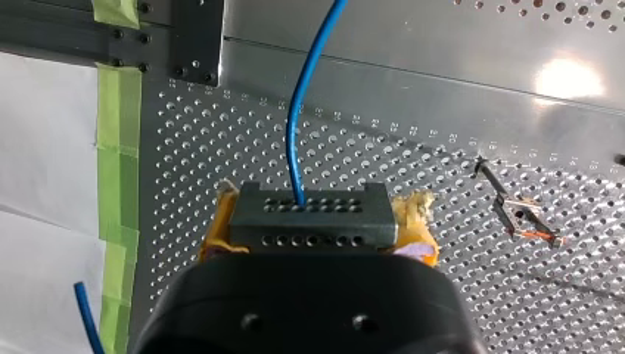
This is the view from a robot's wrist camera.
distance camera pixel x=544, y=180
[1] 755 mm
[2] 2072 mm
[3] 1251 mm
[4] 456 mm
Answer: [4]
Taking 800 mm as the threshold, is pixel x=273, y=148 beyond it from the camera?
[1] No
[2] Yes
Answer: [1]
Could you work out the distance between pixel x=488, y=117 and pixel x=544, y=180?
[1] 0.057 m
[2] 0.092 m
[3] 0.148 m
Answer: [2]
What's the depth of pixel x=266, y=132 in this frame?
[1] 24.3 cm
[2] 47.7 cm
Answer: [2]
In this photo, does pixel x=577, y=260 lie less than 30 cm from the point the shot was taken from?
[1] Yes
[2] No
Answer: [2]
